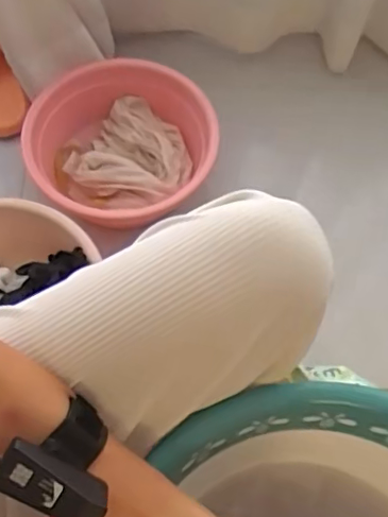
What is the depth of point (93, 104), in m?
0.950
